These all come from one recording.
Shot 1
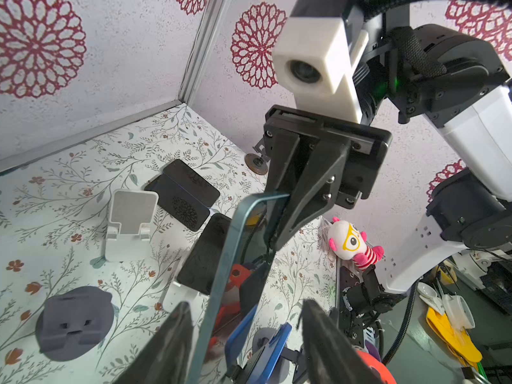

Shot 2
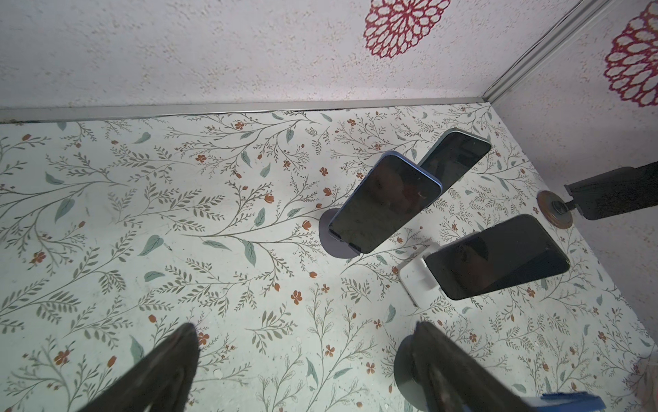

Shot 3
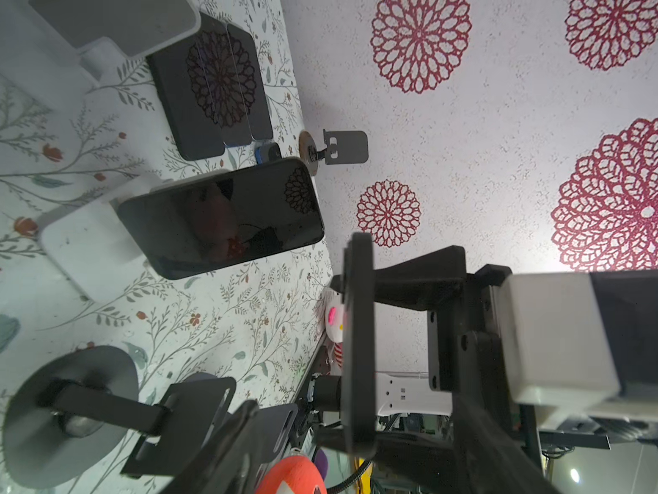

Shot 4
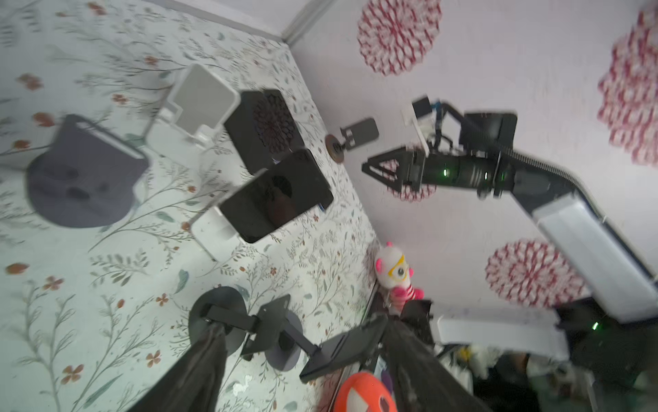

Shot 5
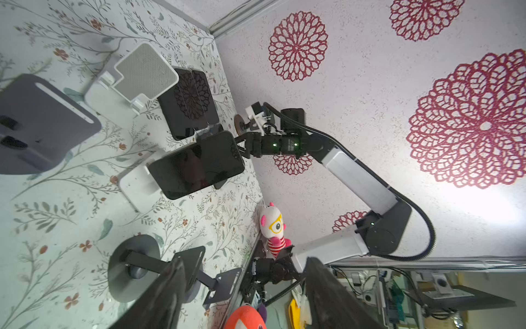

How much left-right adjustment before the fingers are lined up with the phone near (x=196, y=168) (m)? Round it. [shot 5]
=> 0.08 m to the left
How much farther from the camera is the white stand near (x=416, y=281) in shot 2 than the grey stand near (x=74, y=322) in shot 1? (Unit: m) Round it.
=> 0.13 m
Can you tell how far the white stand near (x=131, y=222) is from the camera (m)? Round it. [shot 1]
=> 0.37 m
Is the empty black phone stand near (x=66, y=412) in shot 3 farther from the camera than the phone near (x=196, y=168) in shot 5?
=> no
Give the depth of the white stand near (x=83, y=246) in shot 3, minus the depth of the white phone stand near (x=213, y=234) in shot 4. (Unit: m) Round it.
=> -0.12 m
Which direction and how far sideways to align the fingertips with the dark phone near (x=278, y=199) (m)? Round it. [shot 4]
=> 0.04 m to the left
